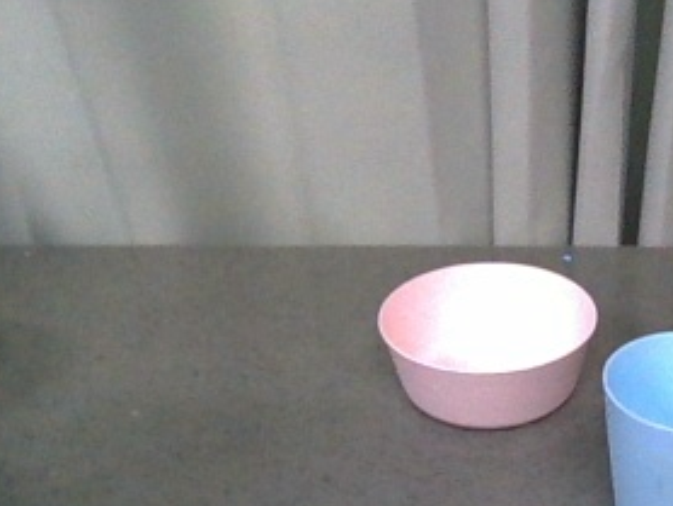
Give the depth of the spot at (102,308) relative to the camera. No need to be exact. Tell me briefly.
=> Maybe 70 cm.
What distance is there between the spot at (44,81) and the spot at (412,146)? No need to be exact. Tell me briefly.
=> 26 cm
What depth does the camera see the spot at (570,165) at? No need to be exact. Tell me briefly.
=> Around 69 cm.
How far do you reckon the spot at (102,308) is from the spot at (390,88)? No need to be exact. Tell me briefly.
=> Roughly 25 cm in a straight line.
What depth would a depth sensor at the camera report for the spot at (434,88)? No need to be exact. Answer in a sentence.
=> That's 69 cm.
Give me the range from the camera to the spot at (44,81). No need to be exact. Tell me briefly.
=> 75 cm or so.
